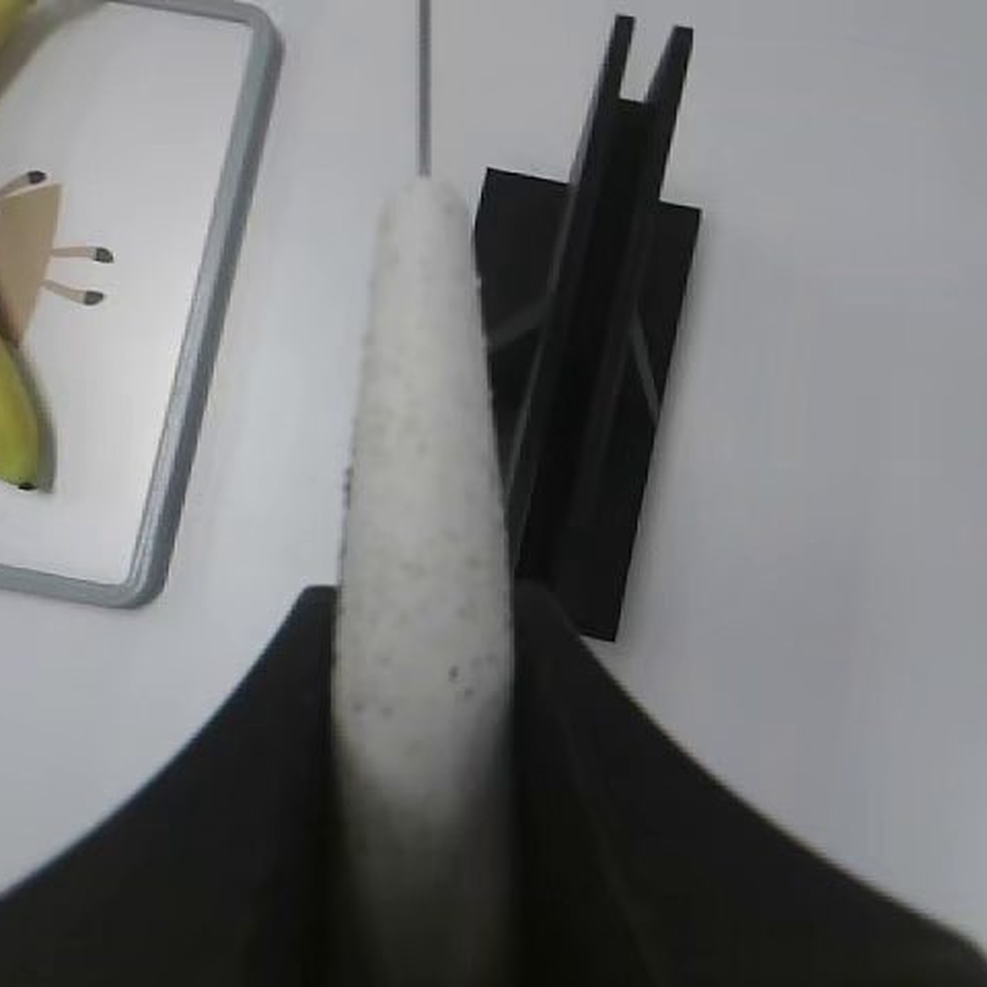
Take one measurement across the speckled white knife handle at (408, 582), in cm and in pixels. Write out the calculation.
Actual span: about 1.7 cm
Edges: (343, 583), (509, 582)
Apparent span = sqrt((509 - 343)^2 + (583 - 582)^2) = 166 px
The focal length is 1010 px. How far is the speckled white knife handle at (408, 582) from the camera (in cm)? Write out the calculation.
Distance from the camera = focal length * actual span / apparent span = 1010 * 1.7 / 166 = 10.3 cm
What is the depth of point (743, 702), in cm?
34.7
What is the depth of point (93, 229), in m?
0.364
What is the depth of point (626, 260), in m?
0.237
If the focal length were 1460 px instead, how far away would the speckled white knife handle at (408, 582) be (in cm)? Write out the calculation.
Distance from the camera = focal length * actual span / apparent span = 1460 * 1.7 / 166 = 15.0 cm
